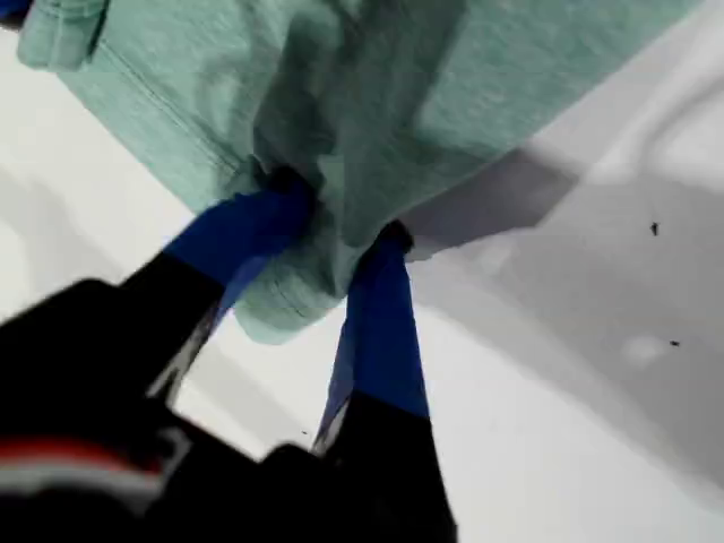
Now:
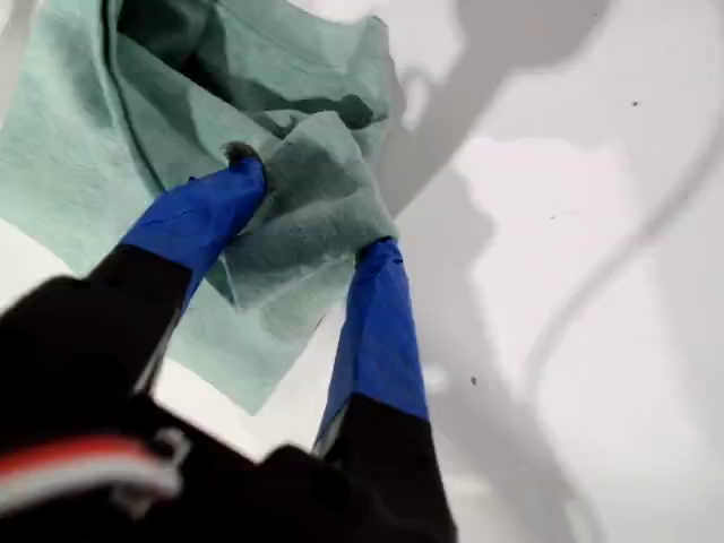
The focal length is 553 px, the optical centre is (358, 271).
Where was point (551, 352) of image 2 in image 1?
out of view
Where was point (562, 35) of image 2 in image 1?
out of view
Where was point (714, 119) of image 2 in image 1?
out of view
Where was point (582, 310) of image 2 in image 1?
out of view
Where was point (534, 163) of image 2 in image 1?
out of view
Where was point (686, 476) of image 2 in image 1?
out of view
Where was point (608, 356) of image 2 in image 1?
out of view
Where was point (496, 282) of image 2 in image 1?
out of view
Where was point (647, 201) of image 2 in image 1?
out of view
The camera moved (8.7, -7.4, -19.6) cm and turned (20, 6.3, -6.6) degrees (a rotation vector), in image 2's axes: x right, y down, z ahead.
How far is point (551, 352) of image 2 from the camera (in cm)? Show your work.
Same point in image 1: out of view, so can't triangulate
Estimated depth ≈ 21.0 cm
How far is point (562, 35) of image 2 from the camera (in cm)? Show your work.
Same point in image 1: out of view, so can't triangulate
Estimated depth ≈ 18.3 cm
